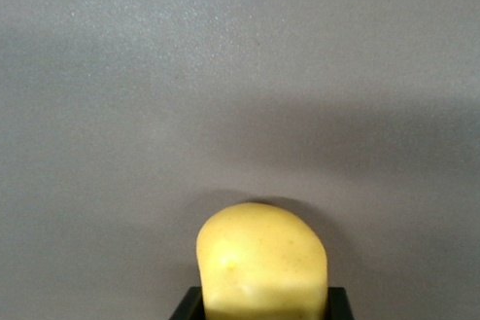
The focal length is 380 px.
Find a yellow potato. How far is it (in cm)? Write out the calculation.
Location: (262, 299)
Edge pixels: (204, 309), (325, 304)
Size in pixels = √((325 - 204)² + (309 - 304)²) = 121 px
Real size ≈ 4.6 cm
Distance = focal length · real size / size in pixels = 380 · 4.6 / 121 = 14.4 cm
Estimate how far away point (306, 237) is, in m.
0.15
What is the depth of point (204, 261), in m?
0.14
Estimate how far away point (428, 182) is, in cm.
15.7
